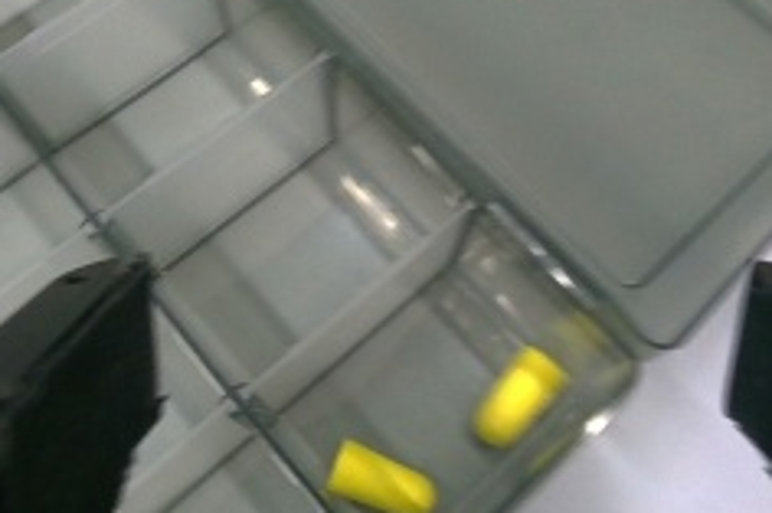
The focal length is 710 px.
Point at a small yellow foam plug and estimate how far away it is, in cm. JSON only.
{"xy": [374, 481], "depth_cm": 15.9}
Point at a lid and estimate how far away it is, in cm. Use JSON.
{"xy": [636, 66], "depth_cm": 20.5}
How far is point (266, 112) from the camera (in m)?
0.161
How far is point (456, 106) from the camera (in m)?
0.197
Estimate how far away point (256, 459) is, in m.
0.169
